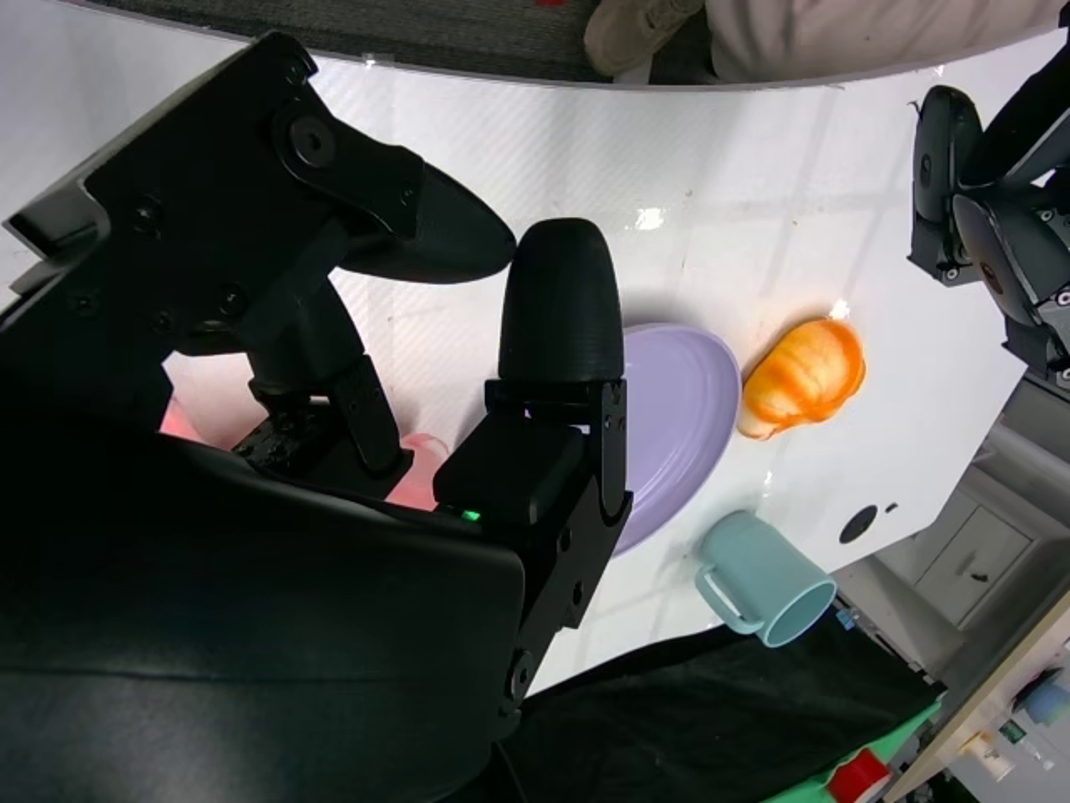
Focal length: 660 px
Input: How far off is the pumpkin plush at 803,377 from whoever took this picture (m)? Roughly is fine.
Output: about 0.46 m
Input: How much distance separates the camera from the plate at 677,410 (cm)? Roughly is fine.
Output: about 46 cm
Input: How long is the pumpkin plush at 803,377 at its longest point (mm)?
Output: about 108 mm
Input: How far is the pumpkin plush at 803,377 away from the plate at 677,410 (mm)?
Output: about 90 mm
